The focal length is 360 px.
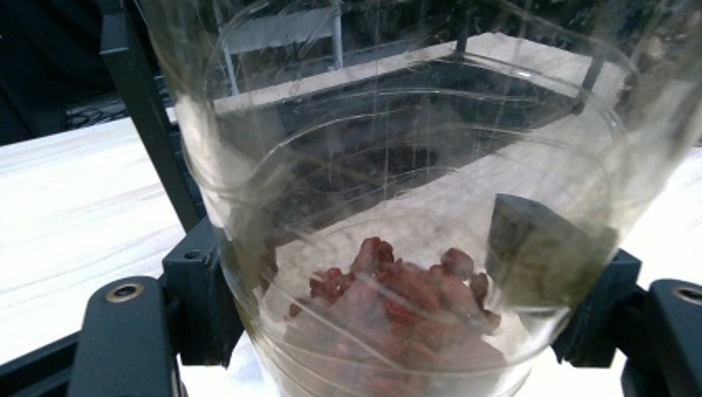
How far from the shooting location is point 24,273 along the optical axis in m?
0.23

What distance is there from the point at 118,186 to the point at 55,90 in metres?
1.80

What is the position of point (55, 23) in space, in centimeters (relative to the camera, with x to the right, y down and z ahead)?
(-129.7, -76.7, 156.4)

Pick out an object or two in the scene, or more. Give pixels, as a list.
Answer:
- jar (398, 205)

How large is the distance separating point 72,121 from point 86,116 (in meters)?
0.14

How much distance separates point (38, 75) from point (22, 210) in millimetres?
1623

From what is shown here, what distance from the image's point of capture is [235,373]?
17.9cm

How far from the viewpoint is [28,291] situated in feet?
0.73

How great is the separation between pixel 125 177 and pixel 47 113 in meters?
1.65

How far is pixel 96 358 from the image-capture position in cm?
5.1

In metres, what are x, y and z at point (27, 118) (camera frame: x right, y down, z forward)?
(-1.182, -0.293, 1.300)

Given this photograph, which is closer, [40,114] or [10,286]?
[10,286]

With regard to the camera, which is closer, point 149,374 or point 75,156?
point 149,374

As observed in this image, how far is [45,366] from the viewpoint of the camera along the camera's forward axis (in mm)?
61

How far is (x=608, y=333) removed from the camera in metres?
0.07

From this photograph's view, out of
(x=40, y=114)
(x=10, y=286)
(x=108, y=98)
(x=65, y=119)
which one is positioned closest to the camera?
(x=10, y=286)

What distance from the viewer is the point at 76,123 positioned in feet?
6.42

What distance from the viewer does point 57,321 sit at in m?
0.20
